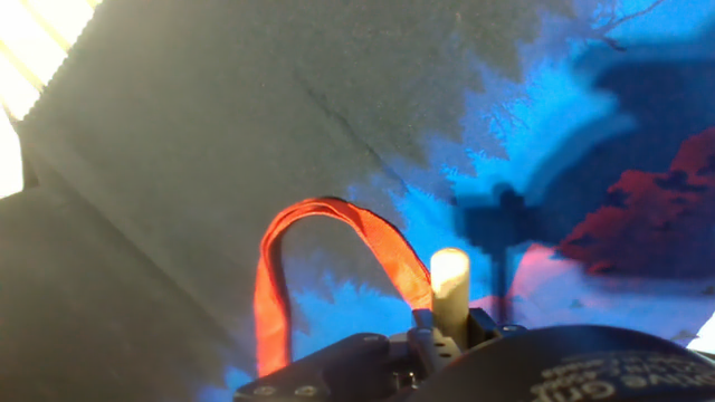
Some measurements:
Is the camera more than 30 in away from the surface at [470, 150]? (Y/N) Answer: N.
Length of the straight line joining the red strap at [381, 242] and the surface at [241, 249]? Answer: 4.7 in.
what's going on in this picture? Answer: a gripper is close to a bent red-orange strap and a pale stick, over a surface printed with a blue and pink scene with dark trees.
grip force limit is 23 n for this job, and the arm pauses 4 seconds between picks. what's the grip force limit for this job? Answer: the grip force limit is 23 n.
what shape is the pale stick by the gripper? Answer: it's a cylinder, like a short round rod.
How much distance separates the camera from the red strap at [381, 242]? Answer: 14.5 in.
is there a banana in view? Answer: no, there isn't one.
